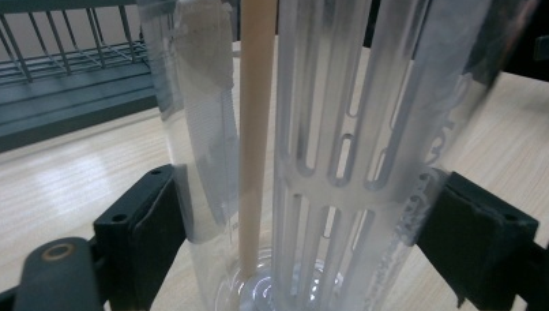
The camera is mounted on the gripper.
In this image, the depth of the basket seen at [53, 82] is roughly 10.8 inches.
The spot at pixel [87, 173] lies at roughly 8.3 inches from the camera.
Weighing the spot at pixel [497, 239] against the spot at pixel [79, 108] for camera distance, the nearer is the spot at pixel [497, 239].
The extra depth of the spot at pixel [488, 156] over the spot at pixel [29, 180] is 2.1 inches.
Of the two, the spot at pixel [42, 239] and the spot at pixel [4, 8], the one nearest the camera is the spot at pixel [42, 239].
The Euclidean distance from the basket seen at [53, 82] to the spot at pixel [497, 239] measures 13.5 inches.
